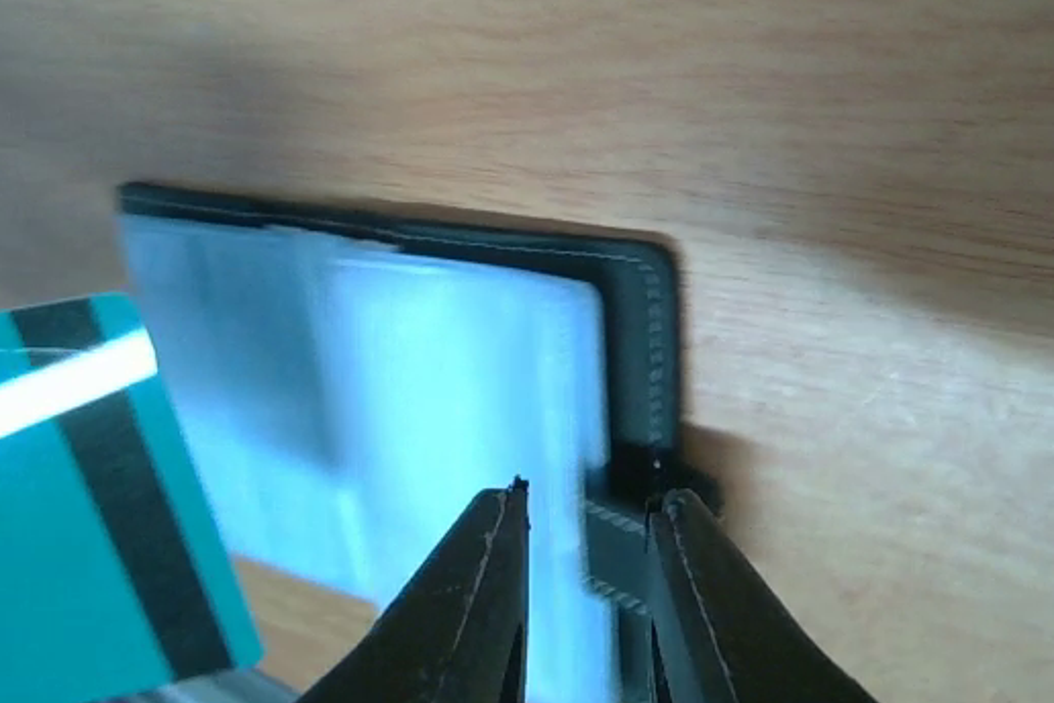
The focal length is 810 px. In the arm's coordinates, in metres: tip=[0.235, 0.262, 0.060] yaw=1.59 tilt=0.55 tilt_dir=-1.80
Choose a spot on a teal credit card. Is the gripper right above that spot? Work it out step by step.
Teal credit card: pixel (88, 589)
Spot straight below the gripper: (733, 368)
Offset right in the image ≈ -0.099 m
Offset up in the image ≈ -0.044 m
Image right, in the arm's axes = (cos(yaw), sin(yaw)) = (cos(1.59), sin(1.59)) = (-0.019, 1.000)
Image up, in the arm's axes = (-sin(yaw), cos(yaw)) = (-1.000, -0.019)
Move = offset right * image right + offset up * image up = -0.099 * (-0.019, 1.000) + (-0.044) * (-1.000, -0.019) = (0.046, -0.098) m
Goal = tip + move = (0.235, 0.262) + (0.046, -0.098) = (0.281, 0.164) m
Length of the move = sqrt(0.046^2 + (-0.098)^2) = 0.108 m
Lined up (within 0.02 m)? 0.108 >= 0.02, so no
